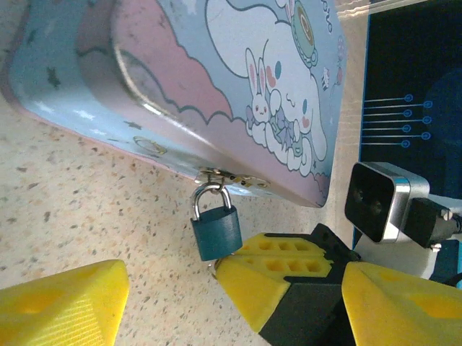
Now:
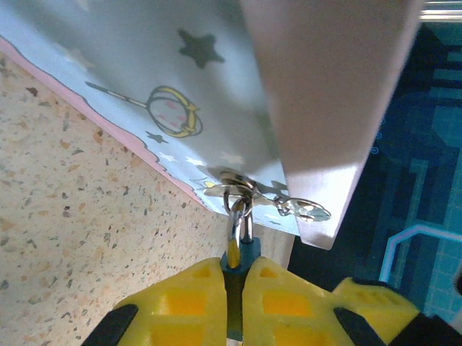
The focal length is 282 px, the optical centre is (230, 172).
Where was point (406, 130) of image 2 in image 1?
[458, 108]
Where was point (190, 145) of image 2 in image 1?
[183, 165]
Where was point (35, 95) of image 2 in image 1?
[98, 153]
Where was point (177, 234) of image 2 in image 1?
hidden
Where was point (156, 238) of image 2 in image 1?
[187, 233]
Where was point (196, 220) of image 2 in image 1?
hidden
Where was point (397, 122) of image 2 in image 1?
[446, 102]
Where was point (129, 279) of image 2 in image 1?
[171, 260]
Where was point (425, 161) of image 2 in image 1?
out of view
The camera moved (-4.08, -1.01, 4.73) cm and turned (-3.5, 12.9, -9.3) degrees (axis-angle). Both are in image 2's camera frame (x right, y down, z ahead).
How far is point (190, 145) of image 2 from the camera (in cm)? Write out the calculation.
Match in image 1: (183, 165)
Lens distortion: small
With the camera's turn undone = (183, 165) rotated by (3.5, -12.9, 9.3) degrees = (117, 133)
Parallax in x = 117 - 190 = -73 px
Pixels from centre = 117 - 230 = -113 px
Depth = (focal length × move right - pixels from centre × move ahead) / parallax = (282 × (-4.08) - (-113) × 4.73) / (-73) = (-1150.56 - (-534.49)) / (-73) = -616.07 / (-73) = 8.4 cm
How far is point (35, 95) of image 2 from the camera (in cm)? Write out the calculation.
Match in image 1: (98, 153)
Lens distortion: small
With the camera's turn undone = (98, 153) rotated by (3.5, -12.9, 9.3) degrees = (16, 101)
Parallax in x = 16 - 35 = -19 px
Pixels from centre = 16 - 230 = -214 px
Depth = (focal length × move right - pixels from centre × move ahead) / parallax = (282 × (-4.08) - (-214) × 4.73) / (-19) = (-1150.56 - (-1012.22)) / (-19) = -138.34 / (-19) = 7.3 cm
